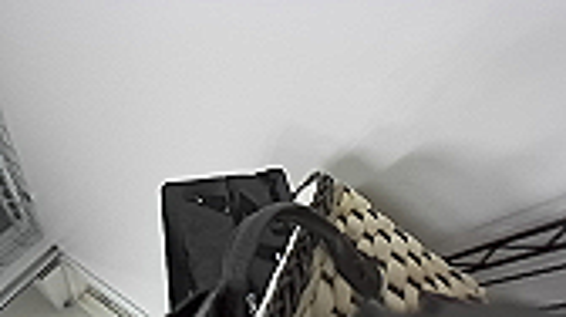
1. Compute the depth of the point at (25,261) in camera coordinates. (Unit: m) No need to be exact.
1.3
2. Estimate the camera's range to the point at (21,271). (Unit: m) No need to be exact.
1.2
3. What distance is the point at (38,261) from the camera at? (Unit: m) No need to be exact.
1.3
